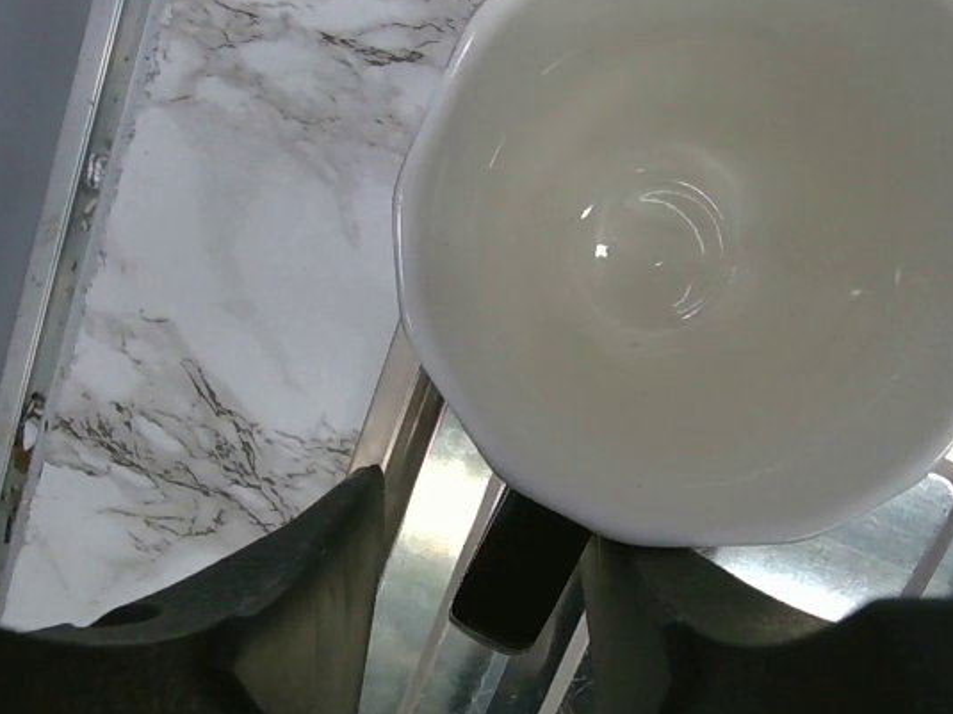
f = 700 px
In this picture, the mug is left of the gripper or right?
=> right
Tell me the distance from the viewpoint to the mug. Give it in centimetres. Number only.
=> 13
